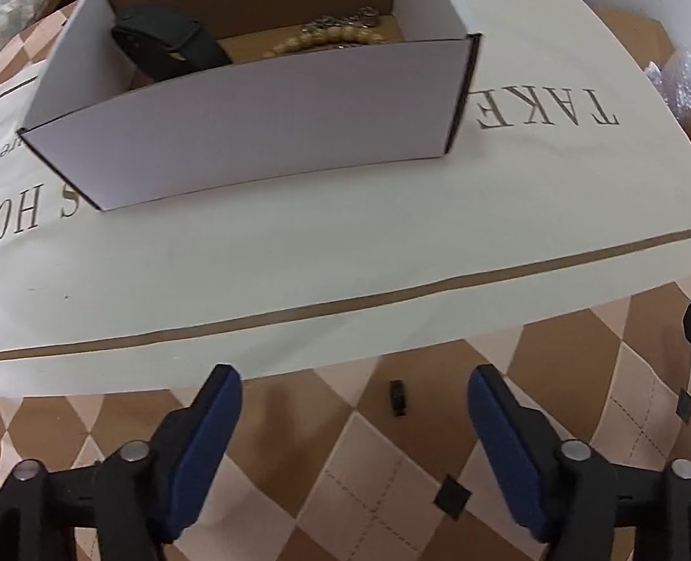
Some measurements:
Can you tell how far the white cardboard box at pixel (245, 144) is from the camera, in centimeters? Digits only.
15.3
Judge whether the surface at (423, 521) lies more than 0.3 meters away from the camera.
Nope.
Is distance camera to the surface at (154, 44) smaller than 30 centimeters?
Yep.
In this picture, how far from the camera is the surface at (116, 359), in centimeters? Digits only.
15.7
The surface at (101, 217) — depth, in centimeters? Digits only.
18.0
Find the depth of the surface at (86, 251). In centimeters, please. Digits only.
17.4
